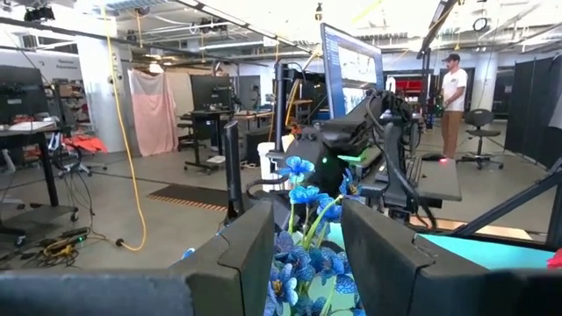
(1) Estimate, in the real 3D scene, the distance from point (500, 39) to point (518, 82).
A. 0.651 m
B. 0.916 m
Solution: B
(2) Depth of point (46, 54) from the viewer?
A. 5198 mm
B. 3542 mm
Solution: A
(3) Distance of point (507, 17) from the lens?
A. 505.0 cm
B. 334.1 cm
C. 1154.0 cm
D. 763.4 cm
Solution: A
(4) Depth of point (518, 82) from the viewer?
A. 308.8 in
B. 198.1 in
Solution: B
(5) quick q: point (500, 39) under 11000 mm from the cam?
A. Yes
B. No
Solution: A
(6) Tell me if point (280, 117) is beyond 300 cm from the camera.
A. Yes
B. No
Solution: B
